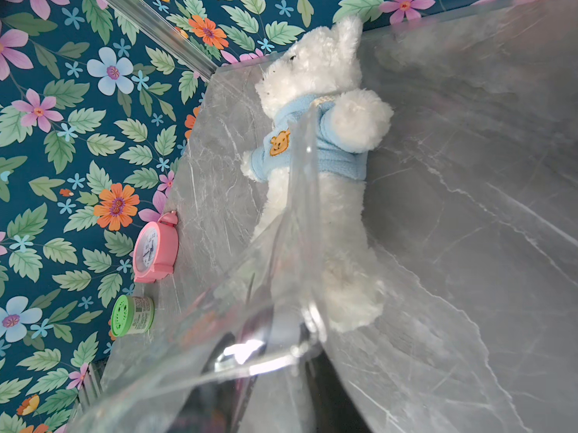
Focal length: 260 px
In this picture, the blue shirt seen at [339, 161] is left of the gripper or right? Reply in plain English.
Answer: I'd say right.
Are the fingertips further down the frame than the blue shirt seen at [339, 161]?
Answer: Yes.
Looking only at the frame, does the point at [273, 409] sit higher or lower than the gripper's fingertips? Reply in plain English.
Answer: The point at [273, 409] is lower in the frame.
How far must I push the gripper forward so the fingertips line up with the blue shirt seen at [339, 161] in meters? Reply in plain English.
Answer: Approx. 0.166 m.
